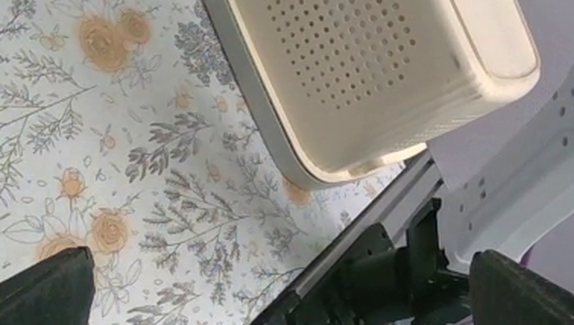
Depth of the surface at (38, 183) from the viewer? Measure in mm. I'd estimate 396 millimeters.
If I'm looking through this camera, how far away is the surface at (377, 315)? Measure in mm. Approximately 569 millimeters.
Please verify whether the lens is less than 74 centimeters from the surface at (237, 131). yes
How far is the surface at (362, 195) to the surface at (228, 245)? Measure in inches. Estimated: 9.0 inches.
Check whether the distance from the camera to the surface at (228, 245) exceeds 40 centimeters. yes
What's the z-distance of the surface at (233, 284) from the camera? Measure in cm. It's roughly 49.6 centimeters from the lens.
